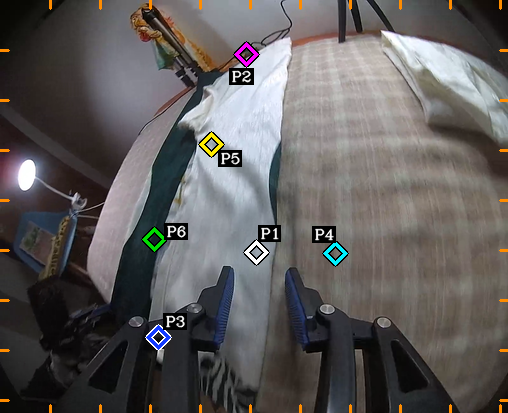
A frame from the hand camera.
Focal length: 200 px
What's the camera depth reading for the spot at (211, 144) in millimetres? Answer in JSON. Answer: {"value_mm": 215}
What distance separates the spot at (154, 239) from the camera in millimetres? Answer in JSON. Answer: {"value_mm": 205}
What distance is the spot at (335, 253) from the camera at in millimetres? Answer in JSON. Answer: {"value_mm": 116}
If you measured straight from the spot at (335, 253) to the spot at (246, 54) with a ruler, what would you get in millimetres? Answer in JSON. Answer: {"value_mm": 509}
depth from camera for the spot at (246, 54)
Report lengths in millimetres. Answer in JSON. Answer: {"value_mm": 366}
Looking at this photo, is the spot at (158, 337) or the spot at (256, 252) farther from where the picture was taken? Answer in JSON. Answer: {"value": "spot at (256, 252)"}
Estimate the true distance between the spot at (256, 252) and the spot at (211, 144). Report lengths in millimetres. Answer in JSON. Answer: {"value_mm": 143}
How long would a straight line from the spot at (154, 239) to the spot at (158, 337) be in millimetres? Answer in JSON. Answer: {"value_mm": 163}
